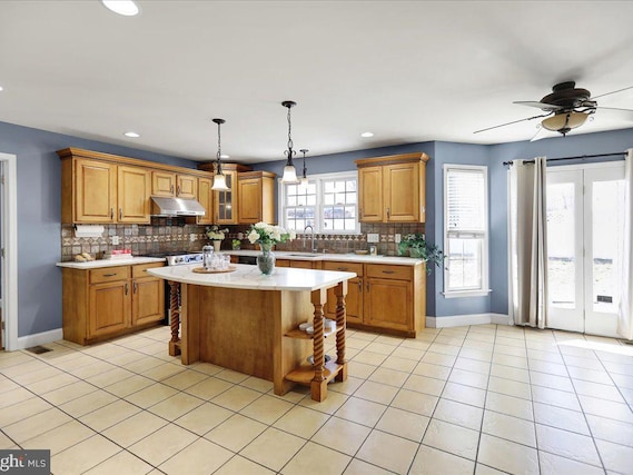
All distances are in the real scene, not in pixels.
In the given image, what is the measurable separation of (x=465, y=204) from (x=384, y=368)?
8.72ft

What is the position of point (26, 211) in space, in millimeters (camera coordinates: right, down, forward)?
(-3309, -292, 3993)

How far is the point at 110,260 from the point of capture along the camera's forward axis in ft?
14.6

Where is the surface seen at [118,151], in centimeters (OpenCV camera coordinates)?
(-279, -121, 489)

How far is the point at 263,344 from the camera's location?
10.2 ft

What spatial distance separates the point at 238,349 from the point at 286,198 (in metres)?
3.24

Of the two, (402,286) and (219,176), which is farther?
(402,286)

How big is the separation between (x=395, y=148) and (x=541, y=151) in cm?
191

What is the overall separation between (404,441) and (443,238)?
119 inches

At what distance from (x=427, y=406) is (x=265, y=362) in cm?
143

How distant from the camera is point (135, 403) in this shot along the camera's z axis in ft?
8.87

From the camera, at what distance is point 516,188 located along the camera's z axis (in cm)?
441

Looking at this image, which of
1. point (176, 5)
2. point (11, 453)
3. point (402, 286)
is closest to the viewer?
point (176, 5)

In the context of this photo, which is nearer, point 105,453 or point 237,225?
point 105,453

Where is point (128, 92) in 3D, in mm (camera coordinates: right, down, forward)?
(-1624, -1255, 2995)

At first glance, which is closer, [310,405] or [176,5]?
[176,5]

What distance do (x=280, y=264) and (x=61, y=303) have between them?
2.76m

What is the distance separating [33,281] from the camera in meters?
4.07

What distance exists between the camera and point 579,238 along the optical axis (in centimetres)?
418

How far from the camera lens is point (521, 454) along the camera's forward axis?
6.55 ft

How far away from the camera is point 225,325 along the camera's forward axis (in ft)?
11.0

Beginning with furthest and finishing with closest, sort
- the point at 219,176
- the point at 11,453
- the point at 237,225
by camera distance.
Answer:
the point at 237,225
the point at 219,176
the point at 11,453

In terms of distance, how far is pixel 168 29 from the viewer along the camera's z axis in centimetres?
204
